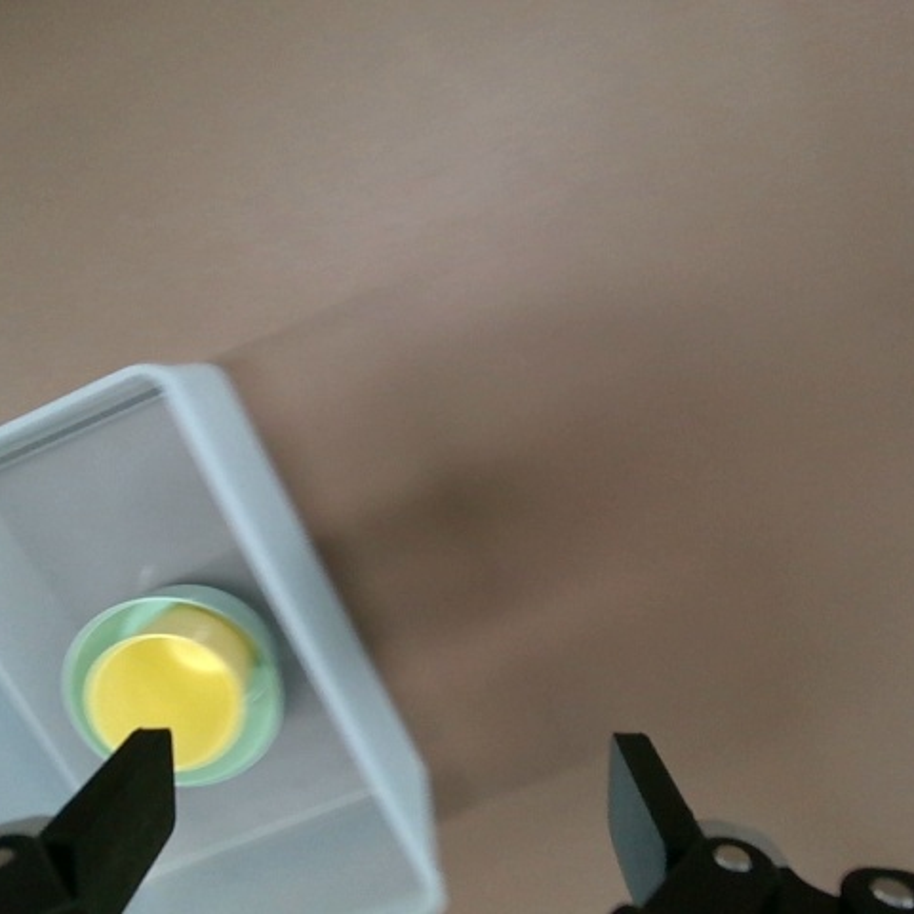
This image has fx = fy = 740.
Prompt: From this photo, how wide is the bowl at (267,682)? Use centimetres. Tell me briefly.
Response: The estimated width of the bowl at (267,682) is 11.9 centimetres.

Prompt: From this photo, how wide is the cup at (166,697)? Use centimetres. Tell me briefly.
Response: The estimated width of the cup at (166,697) is 11.7 centimetres.

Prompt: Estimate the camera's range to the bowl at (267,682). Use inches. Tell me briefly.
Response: Looking through the camera, the bowl at (267,682) is about 16.5 inches away.

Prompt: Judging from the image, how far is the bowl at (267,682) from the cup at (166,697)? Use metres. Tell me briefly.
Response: The distance from the bowl at (267,682) to the cup at (166,697) is 0.060 metres.

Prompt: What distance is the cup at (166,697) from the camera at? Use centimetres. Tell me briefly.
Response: The distance from the camera to the cup at (166,697) is 37.7 centimetres.

